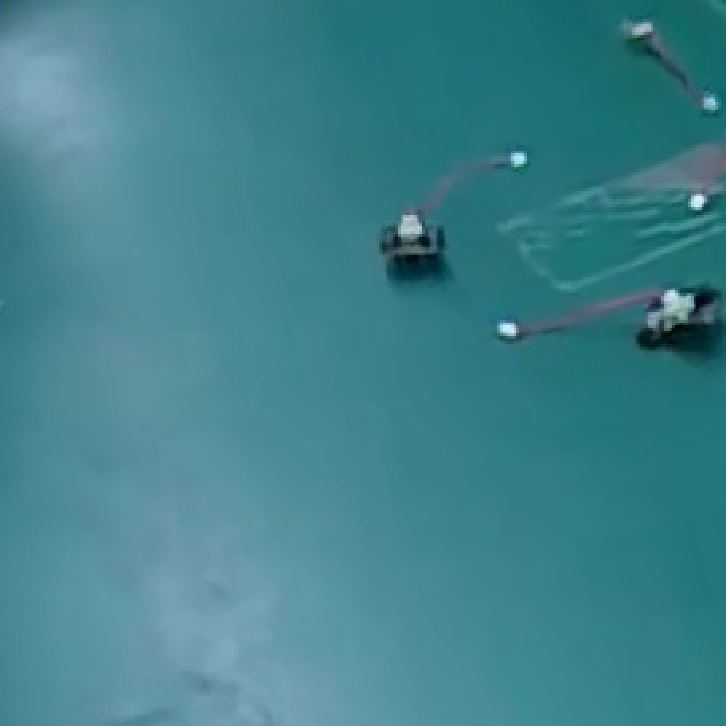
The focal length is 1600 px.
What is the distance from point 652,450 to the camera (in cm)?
47.4

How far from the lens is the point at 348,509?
0.479 m

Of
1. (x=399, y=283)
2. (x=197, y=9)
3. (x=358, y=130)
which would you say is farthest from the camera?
(x=197, y=9)

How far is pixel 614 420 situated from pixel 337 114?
31.4cm

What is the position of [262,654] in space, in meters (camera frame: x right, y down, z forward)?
(-0.027, 0.079, 0.432)

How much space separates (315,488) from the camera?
492 mm

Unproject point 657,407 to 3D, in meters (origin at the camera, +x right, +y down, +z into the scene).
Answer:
(0.088, 0.014, 0.490)

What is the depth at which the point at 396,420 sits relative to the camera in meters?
0.514

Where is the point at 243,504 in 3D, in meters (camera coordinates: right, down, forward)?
(-0.037, 0.043, 0.490)

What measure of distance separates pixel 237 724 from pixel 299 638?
33 millimetres

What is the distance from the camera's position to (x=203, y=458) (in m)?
0.512

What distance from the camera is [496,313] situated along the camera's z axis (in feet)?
1.784

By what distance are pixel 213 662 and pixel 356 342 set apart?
0.159 meters

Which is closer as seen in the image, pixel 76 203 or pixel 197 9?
pixel 76 203

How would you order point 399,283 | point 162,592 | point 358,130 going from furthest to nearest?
point 358,130, point 399,283, point 162,592

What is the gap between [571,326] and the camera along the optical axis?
0.526 m

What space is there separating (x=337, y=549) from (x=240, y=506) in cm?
4.0

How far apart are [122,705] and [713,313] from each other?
226mm

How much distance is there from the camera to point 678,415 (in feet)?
1.591

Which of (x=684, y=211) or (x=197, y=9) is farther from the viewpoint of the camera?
(x=197, y=9)

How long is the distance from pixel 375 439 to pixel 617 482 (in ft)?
0.268

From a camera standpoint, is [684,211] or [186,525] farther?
[684,211]

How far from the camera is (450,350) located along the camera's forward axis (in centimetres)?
53.2
